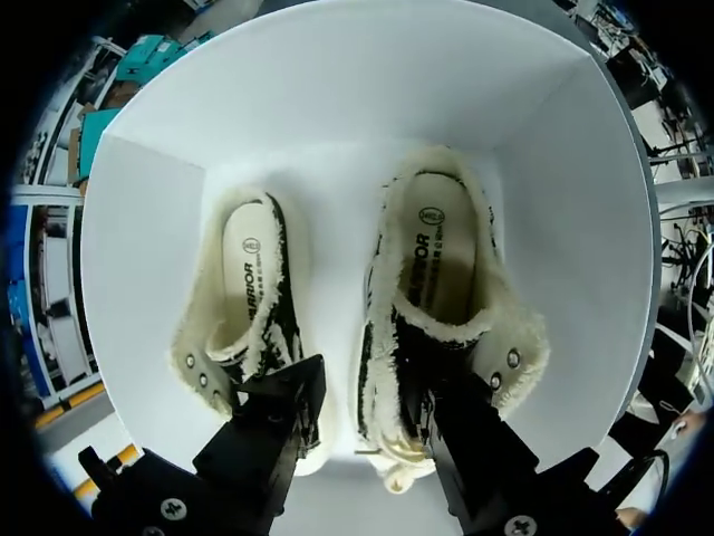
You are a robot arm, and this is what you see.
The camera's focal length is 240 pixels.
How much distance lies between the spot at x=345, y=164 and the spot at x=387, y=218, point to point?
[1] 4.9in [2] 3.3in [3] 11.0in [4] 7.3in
[2]
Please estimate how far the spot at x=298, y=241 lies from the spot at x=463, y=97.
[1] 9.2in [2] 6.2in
[2]
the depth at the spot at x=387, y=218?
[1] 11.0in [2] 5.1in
[2]
